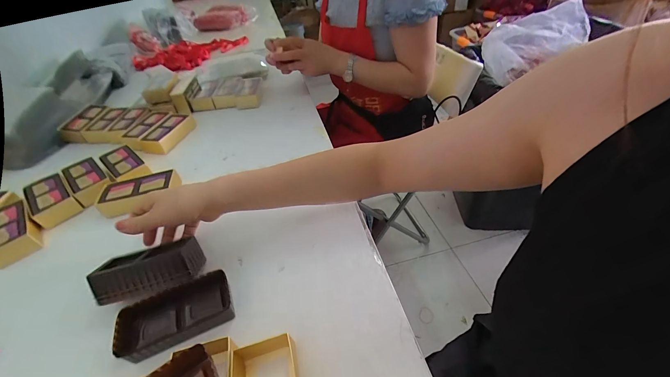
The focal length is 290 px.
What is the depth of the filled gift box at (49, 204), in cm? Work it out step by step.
Opposite edges: (30, 216), (71, 195)
Physical size ≈ 7.9 cm
Apparent size = √((71 − 30)² + (216 − 195)²) = 46 px
Distance = focal length × physical size ÷ apparent size = 290 × 7.9 ÷ 46 = 49.8 cm
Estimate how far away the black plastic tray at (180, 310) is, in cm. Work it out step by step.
Opposite edges: (112, 344), (230, 290)
Physical size ≈ 14.4 cm
Apparent size = √((230 − 112)² + (344 − 290)²) = 130 px
Distance = focal length × physical size ÷ apparent size = 290 × 14.4 ÷ 130 = 32.1 cm
